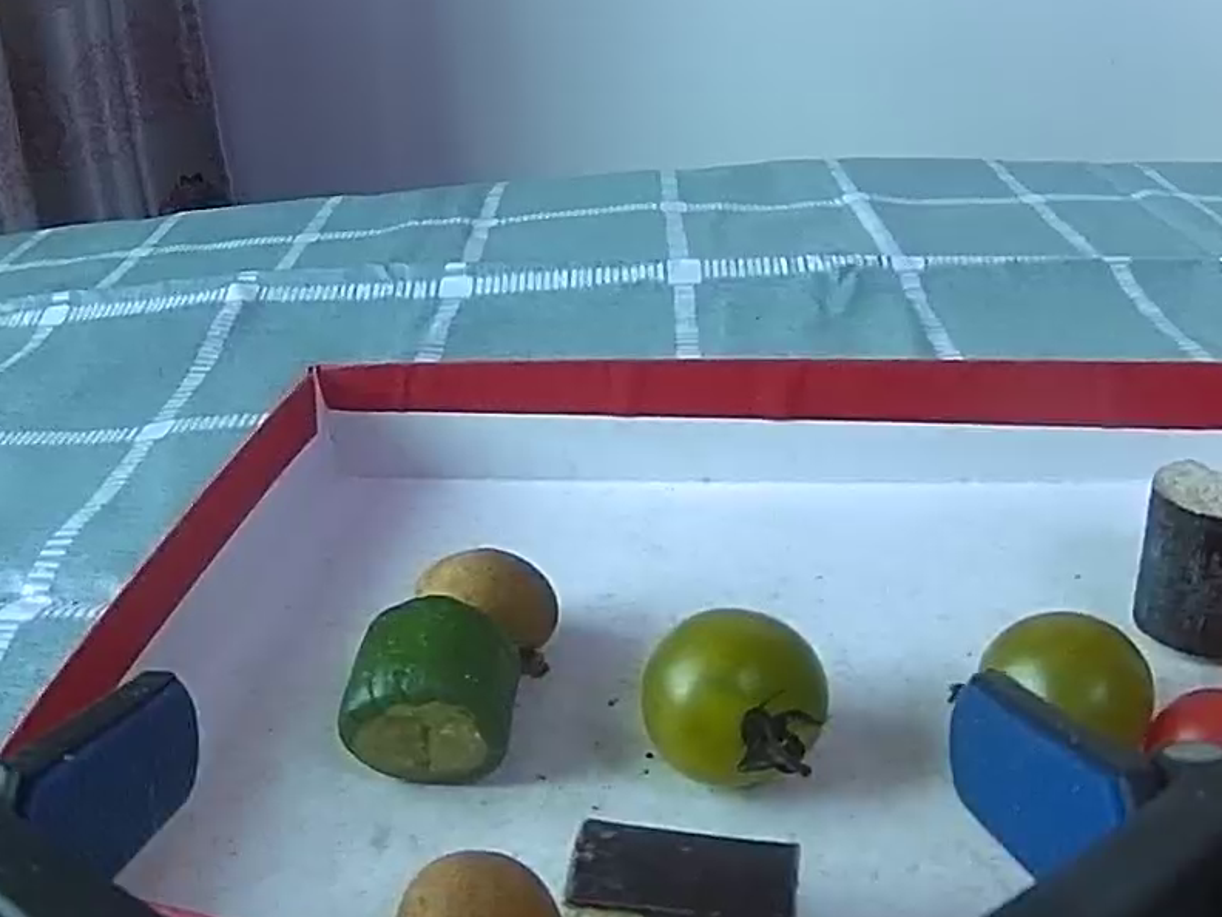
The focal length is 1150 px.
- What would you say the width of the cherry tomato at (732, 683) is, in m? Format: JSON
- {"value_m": 0.034}
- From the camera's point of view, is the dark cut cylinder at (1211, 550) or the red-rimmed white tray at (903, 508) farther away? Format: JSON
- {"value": "red-rimmed white tray"}
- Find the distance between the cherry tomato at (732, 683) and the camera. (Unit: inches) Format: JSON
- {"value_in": 7.8}
